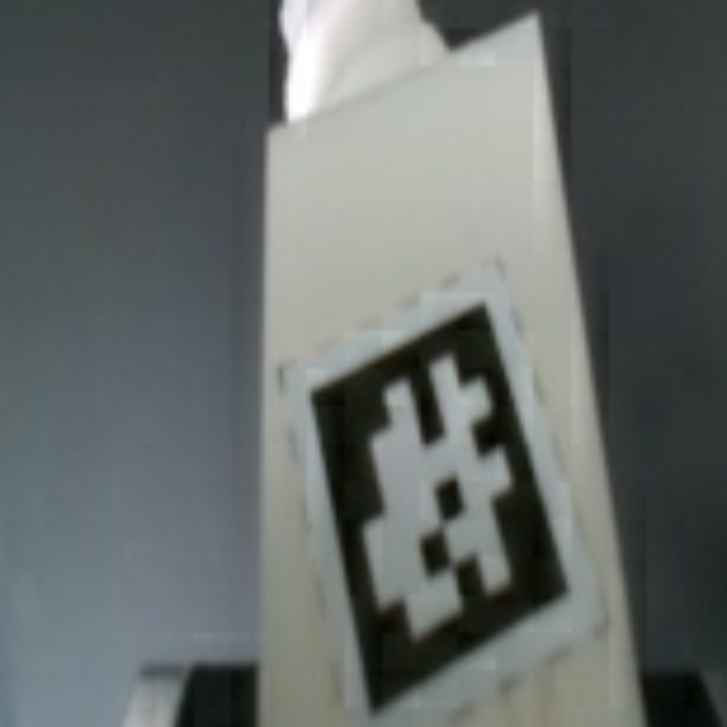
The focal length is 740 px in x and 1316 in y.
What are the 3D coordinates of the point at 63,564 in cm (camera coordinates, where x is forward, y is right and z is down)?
(22.9, -9.0, 3.4)

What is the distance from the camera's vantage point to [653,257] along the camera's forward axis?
0.20m

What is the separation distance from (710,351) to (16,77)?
19.9 centimetres

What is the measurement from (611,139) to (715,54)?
0.03 meters

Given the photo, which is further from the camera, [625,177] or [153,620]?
[153,620]

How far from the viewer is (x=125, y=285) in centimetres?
21.9

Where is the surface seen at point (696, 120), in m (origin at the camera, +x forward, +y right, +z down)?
(0.193, 0.088, -0.036)

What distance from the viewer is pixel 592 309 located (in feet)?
0.66

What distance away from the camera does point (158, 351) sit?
219mm

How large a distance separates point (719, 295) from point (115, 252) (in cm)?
16.8

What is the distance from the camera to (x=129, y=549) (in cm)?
22.6

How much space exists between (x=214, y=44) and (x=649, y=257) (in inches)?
4.87

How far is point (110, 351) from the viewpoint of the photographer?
0.726ft

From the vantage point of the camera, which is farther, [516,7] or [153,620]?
[153,620]

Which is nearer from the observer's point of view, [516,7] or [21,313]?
[516,7]

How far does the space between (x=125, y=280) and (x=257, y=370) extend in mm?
41

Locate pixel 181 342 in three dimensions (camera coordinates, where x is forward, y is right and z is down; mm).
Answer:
(218, -53, -4)

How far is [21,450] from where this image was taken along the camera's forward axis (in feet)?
0.75

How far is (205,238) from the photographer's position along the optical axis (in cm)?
21.4

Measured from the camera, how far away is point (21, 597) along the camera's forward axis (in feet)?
0.76

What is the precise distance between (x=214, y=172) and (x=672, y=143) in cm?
12.5
